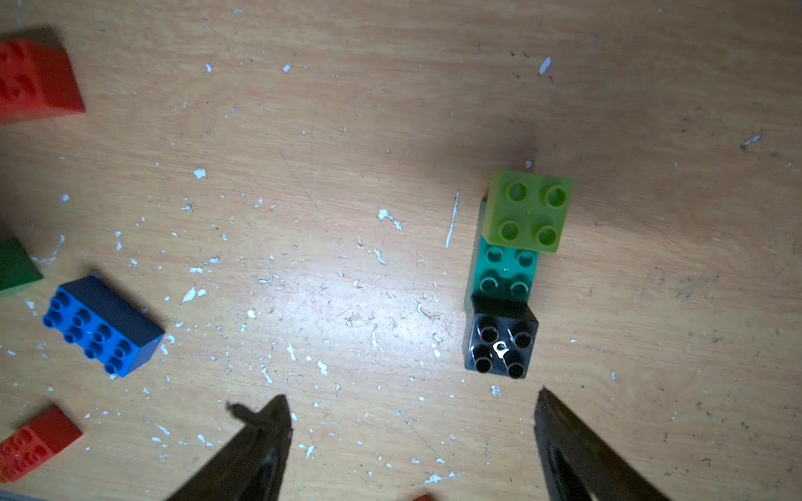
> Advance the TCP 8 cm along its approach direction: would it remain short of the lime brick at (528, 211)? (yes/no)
No
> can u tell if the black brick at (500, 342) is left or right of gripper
Confirmed: right.
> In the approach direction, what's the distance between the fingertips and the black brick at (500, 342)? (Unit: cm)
About 4.2 cm.
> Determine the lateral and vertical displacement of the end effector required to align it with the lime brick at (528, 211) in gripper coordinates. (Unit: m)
Aligning the claw with the lime brick at (528, 211) in gripper coordinates takes 0.052 m to the right and 0.047 m up.
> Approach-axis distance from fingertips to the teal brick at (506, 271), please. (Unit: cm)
6.5 cm or so.
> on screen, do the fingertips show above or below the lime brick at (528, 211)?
In the camera image, the fingertips are below the lime brick at (528, 211).
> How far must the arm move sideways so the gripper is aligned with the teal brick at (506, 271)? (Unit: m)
About 0.052 m to the right.
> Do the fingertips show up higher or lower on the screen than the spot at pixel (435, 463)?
In the picture, the fingertips appear higher than the spot at pixel (435, 463).
